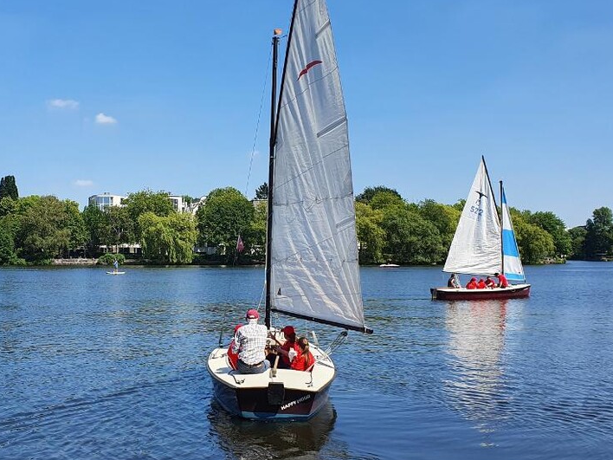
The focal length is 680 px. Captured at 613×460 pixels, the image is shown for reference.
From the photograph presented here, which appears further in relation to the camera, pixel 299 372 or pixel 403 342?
pixel 403 342

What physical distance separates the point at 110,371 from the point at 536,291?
2398 inches

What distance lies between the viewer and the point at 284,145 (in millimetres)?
19193

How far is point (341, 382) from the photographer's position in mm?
24003

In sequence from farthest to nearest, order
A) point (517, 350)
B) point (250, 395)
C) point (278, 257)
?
point (517, 350) > point (278, 257) > point (250, 395)

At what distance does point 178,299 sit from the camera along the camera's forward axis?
61.6m

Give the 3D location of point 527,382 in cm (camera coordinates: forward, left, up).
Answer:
(2486, -775, -538)

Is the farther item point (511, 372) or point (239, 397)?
point (511, 372)

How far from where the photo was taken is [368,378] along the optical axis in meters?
24.8

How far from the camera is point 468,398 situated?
71.8ft

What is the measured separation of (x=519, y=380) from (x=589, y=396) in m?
2.90

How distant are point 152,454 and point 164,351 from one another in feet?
50.6

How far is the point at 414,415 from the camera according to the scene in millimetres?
19539

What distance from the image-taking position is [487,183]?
59.7 metres

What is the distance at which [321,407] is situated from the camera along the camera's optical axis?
1846 cm

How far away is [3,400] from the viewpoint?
20.2 m

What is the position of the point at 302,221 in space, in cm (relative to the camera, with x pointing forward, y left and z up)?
(1924, 13, 25)

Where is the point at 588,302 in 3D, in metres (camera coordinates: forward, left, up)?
(62.29, -24.53, -6.38)

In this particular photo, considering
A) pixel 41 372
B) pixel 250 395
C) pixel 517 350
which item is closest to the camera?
pixel 250 395

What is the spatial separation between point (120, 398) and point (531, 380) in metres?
14.5

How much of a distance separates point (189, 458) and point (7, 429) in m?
5.55

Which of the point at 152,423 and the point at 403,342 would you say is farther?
the point at 403,342

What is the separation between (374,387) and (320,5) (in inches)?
492
